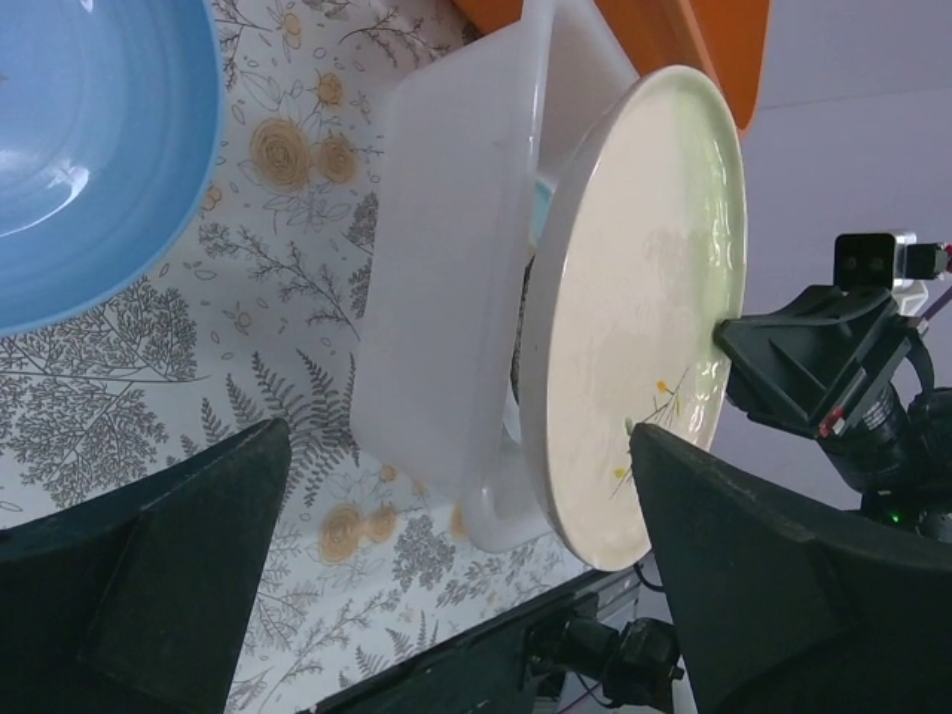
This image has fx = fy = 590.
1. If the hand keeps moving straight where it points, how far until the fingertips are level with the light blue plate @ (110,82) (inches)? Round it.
around 6 inches
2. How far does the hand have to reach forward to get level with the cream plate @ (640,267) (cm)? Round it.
around 11 centimetres
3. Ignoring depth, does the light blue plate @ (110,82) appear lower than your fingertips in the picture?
no
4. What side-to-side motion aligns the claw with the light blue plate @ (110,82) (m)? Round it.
left 0.14 metres
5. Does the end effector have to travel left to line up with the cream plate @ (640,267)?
no
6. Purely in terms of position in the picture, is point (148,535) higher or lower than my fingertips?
lower
